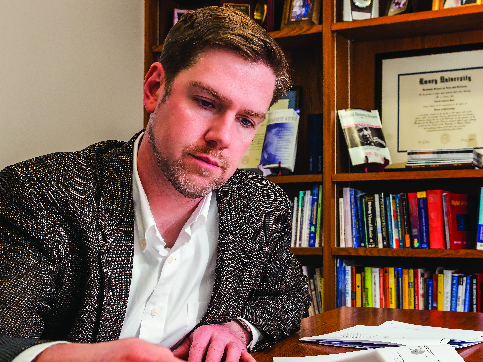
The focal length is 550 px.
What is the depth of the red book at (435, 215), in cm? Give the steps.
Edge pixels: (436, 189), (436, 248)
Real span ≈ 25.6 cm
Span in pixels = 248 - 189 = 59 px
Depth = focal length · real span / span in pixels = 550 · 25.6 / 59 = 238.6 cm
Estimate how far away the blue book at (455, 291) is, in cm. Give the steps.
Edge pixels: (456, 273), (451, 311)
Real span ≈ 16.4 cm
Span in pixels = √((456 - 451)² + (311 - 273)²) = 38 px
Depth = focal length · real span / span in pixels = 550 · 16.4 / 38 = 237.4 cm
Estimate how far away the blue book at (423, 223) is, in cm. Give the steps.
Edge pixels: (422, 191), (424, 248)
Real span ≈ 25.0 cm
Span in pixels = √((424 - 422)² + (248 - 191)²) = 57 px
Depth = focal length · real span / span in pixels = 550 · 25.0 / 57 = 241.2 cm
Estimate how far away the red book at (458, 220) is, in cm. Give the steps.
Edge pixels: (455, 193), (459, 249)
Real span ≈ 24.1 cm
Span in pixels = √((459 - 455)² + (249 - 193)²) = 56 px
Depth = focal length · real span / span in pixels = 550 · 24.1 / 56 = 236.7 cm
